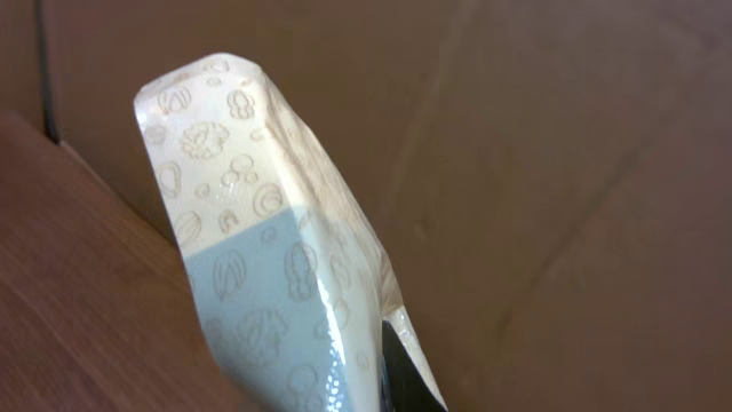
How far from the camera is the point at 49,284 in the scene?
42.4cm

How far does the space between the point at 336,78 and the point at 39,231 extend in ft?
1.484

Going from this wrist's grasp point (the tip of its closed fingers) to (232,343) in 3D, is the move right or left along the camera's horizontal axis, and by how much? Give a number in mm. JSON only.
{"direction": "left", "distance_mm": 22}

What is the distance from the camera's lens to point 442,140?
0.975ft

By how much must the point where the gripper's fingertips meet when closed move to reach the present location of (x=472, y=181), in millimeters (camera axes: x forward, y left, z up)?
(198, -87, 53)

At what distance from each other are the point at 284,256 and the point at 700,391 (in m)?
0.326

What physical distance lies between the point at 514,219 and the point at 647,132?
10.0cm

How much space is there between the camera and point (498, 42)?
25.5cm

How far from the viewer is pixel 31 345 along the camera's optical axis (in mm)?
365

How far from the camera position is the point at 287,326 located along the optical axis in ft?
0.205

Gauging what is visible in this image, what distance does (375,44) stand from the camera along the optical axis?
30.5 centimetres

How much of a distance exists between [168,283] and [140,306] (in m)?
0.047

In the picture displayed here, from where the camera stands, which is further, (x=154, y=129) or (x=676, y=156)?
(x=676, y=156)

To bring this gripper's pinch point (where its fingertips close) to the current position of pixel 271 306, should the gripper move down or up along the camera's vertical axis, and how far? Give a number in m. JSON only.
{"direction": "up", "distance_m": 0.018}

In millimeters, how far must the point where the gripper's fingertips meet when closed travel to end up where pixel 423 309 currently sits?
271

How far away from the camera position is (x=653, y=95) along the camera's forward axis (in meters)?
0.218

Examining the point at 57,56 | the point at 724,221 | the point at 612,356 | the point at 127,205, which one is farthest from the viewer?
the point at 57,56

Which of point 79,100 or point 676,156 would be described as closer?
point 676,156

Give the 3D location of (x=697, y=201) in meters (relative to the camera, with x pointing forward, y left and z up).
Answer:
(0.221, -0.202, 0.002)

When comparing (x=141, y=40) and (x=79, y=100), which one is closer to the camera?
(x=141, y=40)

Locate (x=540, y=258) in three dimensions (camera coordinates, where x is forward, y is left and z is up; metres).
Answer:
(0.281, -0.135, -0.041)

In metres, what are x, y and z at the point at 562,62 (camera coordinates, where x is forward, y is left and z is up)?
(0.238, -0.129, 0.092)

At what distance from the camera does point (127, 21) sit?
484mm

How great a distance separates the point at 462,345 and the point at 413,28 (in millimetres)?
275

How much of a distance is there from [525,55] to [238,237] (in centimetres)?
24.9

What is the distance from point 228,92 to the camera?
2.87 inches

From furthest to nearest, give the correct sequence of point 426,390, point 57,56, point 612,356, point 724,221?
point 57,56, point 612,356, point 724,221, point 426,390
